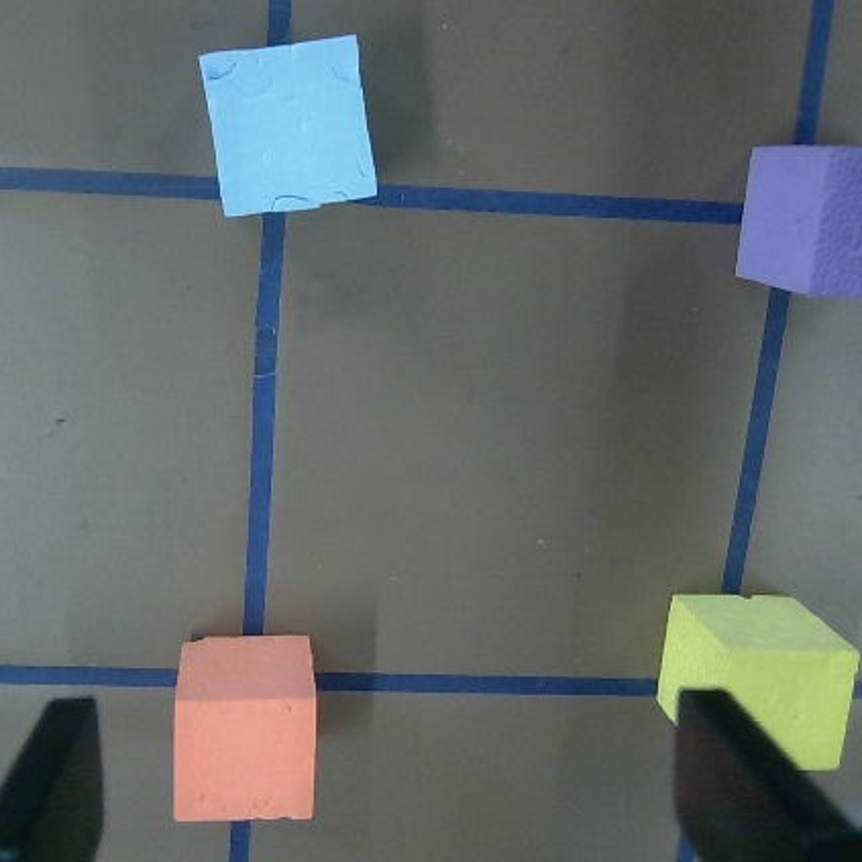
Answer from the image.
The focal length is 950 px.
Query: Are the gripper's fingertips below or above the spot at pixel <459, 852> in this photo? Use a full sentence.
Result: The gripper's fingertips appear above the spot at pixel <459, 852> in the photo.
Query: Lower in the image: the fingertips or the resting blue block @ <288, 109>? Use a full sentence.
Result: The fingertips are lower in the image.
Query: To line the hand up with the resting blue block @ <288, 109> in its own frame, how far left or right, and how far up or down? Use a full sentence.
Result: Aligning the claw with the resting blue block @ <288, 109> in gripper coordinates takes 2.1 cm left and 13.4 cm up.
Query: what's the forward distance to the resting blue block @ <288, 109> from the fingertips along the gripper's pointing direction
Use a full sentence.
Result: For the fingertips to be even with the resting blue block @ <288, 109>, the arm must advance 20.8 cm.
